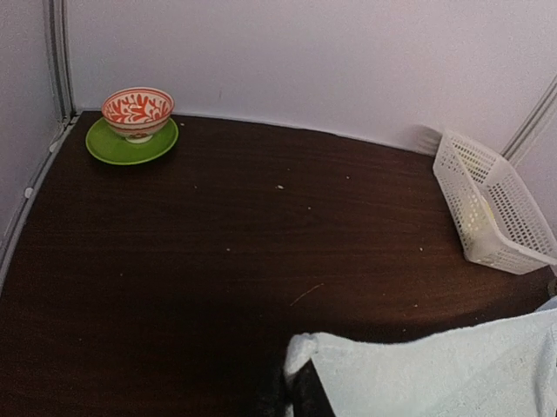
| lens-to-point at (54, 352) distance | 204 mm |
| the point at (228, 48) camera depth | 447 mm |
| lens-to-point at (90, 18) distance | 339 mm |
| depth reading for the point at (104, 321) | 245 mm |
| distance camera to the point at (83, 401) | 188 mm |
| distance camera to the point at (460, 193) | 487 mm |
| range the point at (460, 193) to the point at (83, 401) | 635 mm |
